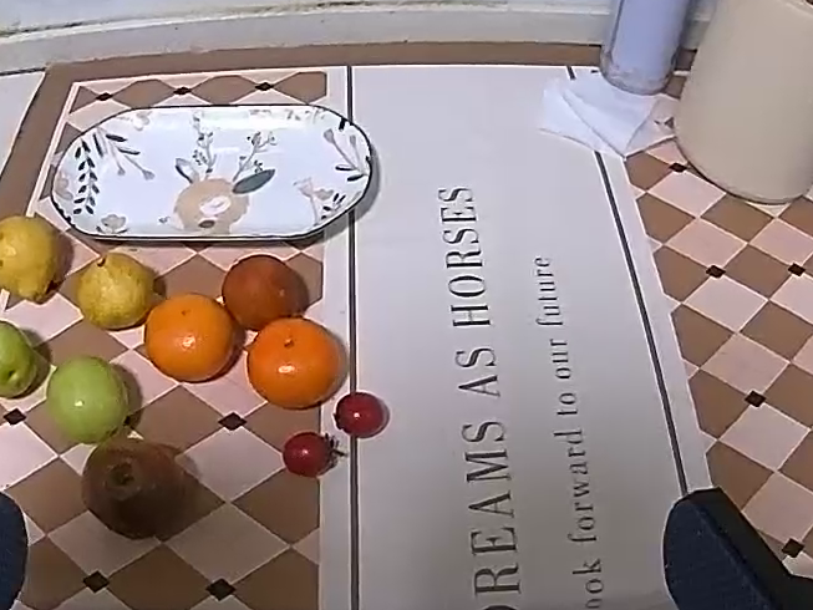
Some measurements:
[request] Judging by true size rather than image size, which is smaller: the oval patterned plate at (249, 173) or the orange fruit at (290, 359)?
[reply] The orange fruit
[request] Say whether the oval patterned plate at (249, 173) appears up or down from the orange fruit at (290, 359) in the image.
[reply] Up
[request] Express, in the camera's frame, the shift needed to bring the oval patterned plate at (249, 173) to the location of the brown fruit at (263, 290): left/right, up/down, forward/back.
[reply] 2.5 centimeters to the right; 9.8 centimeters down; 12.4 centimeters back
